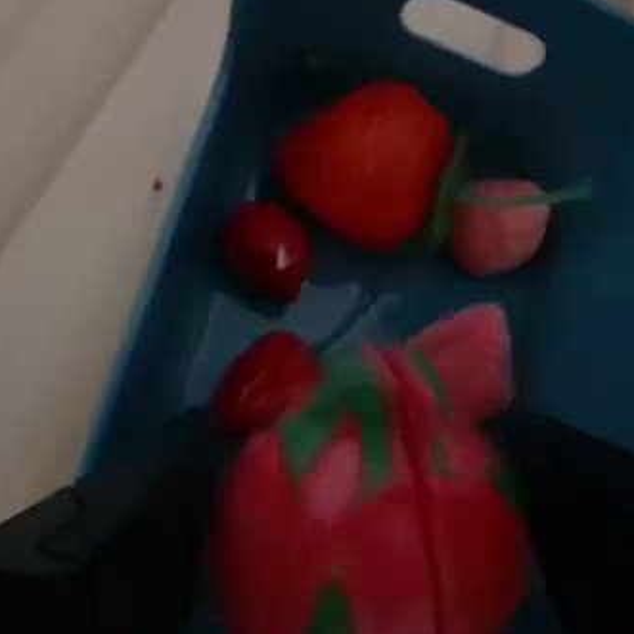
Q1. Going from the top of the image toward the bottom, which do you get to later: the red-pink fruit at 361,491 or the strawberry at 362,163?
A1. the red-pink fruit

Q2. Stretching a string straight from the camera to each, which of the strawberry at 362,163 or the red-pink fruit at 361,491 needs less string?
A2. the red-pink fruit

